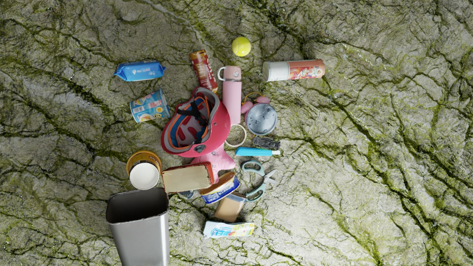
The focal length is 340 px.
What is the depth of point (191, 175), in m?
1.103
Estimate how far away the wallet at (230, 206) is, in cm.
127.7
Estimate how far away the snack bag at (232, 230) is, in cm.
127.9
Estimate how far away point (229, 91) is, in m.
1.135
